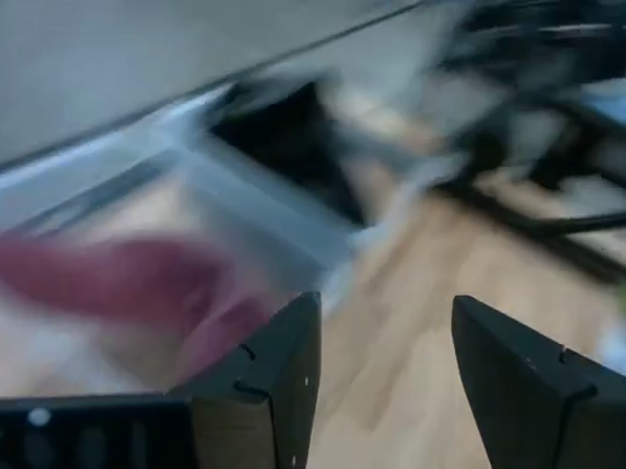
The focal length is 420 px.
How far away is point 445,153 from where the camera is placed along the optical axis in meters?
0.719

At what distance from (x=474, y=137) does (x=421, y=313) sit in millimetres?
310

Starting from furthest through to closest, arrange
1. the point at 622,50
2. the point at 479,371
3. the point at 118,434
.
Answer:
1. the point at 622,50
2. the point at 479,371
3. the point at 118,434

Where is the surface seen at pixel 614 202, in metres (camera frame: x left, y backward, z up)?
(-0.532, -0.691, 0.057)

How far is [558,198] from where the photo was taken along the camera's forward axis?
72.7 cm

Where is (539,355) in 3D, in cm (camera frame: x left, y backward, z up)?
(-3.9, -6.8, -2.1)

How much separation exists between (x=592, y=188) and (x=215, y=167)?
65.1 centimetres

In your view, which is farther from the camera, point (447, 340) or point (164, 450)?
point (447, 340)

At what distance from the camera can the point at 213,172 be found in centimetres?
39.5

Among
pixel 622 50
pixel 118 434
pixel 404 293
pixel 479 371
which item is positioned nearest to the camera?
pixel 118 434

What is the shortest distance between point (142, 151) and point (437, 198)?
0.443m

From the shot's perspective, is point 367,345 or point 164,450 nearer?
point 164,450

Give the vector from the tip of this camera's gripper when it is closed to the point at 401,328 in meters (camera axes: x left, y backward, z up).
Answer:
(-0.082, -0.376, -0.090)

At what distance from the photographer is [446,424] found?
41.4cm

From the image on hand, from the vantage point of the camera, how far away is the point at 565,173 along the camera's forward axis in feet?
2.282

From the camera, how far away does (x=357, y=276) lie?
0.527m

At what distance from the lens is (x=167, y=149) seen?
1.340ft

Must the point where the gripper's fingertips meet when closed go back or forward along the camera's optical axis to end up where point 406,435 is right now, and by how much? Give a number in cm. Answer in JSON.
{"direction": "forward", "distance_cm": 29.1}

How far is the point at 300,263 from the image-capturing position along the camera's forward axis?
0.360 meters

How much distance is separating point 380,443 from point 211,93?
1.287 feet

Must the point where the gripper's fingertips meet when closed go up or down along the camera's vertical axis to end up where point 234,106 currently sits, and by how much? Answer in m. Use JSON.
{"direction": "up", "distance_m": 0.154}

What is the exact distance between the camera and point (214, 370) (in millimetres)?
67

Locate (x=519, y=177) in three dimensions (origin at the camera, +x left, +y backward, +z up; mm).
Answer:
(-378, -737, 104)

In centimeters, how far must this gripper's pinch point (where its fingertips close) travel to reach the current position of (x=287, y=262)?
26.4

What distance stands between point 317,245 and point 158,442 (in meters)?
0.316

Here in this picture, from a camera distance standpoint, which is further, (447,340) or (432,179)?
(432,179)

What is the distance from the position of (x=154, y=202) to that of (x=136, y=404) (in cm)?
53.2
